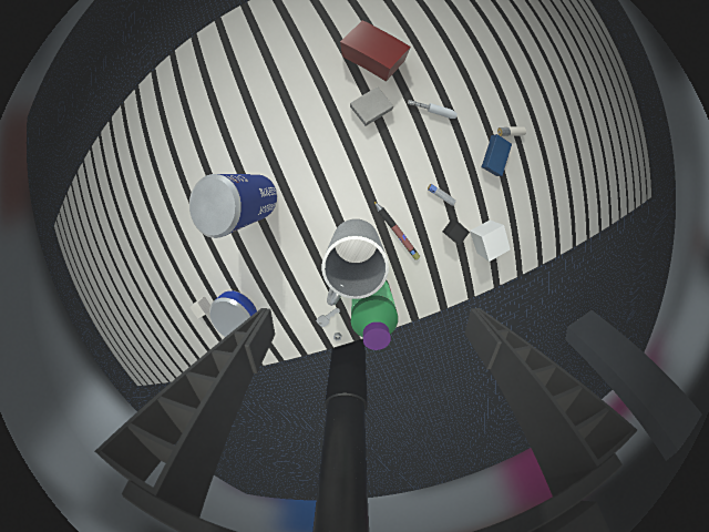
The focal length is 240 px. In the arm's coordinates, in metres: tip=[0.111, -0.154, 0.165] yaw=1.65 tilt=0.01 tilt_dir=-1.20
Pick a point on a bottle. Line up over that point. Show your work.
Bottle: pixel (374, 317)
Spot straight below the gripper: (363, 232)
Offset right in the image ~ 0.012 m
Offset up in the image ~ -0.074 m
Image right, in the arm's axes = (cos(yaw), sin(yaw)) = (cos(1.65), sin(1.65)) = (-0.079, 0.997)
Image up, in the arm's axes = (-sin(yaw), cos(yaw)) = (-0.997, -0.079)
Move = offset right * image right + offset up * image up = 0.012 * (-0.079, 0.997) + (-0.074) * (-0.997, -0.079) = (0.073, 0.018) m
Target = tip + move = (0.111, -0.154) + (0.073, 0.018) = (0.184, -0.136) m
Distance to move = sqrt(0.073**2 + 0.018**2) = 0.075 m
Lined up before the move (within 0.02 m)? 0.075 >= 0.02, so no
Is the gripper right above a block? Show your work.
Block: pixel (455, 232)
Spot straight below the gripper: (363, 232)
Offset right in the image ~ 0.128 m
Offset up in the image ~ 0.009 m
Image right, in the arm's axes = (cos(yaw), sin(yaw)) = (cos(1.65), sin(1.65)) = (-0.079, 0.997)
Image up, in the arm's axes = (-sin(yaw), cos(yaw)) = (-0.997, -0.079)
Move = offset right * image right + offset up * image up = 0.128 * (-0.079, 0.997) + 0.009 * (-0.997, -0.079) = (-0.019, 0.127) m
Target = tip + move = (0.111, -0.154) + (-0.019, 0.127) = (0.092, -0.027) m
Distance to move = sqrt((-0.019)**2 + 0.127**2) = 0.128 m
Lined up (within 0.02 m)? 0.128 >= 0.02, so no
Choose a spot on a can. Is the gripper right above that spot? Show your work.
Can: pixel (230, 202)
Spot straight below the gripper: (363, 232)
Offset right in the image ~ -0.129 m
Offset up in the image ~ 0.056 m
Image right, in the arm's axes = (cos(yaw), sin(yaw)) = (cos(1.65), sin(1.65)) = (-0.079, 0.997)
Image up, in the arm's axes = (-sin(yaw), cos(yaw)) = (-0.997, -0.079)
Move = offset right * image right + offset up * image up = -0.129 * (-0.079, 0.997) + 0.056 * (-0.997, -0.079) = (-0.046, -0.133) m
Target = tip + move = (0.111, -0.154) + (-0.046, -0.133) = (0.065, -0.287) m
Distance to move = sqrt((-0.046)**2 + (-0.133)**2) = 0.141 m
Lined up (within 0.02 m)? 0.141 >= 0.02, so no
